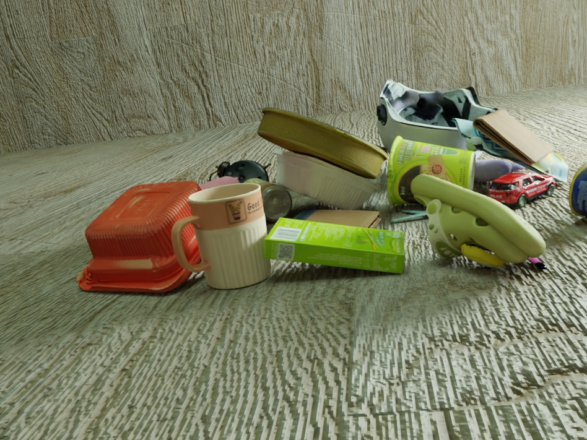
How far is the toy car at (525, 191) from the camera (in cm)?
84.4
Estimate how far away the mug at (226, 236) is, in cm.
65.3
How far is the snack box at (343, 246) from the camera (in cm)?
66.3
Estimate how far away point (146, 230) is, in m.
0.69
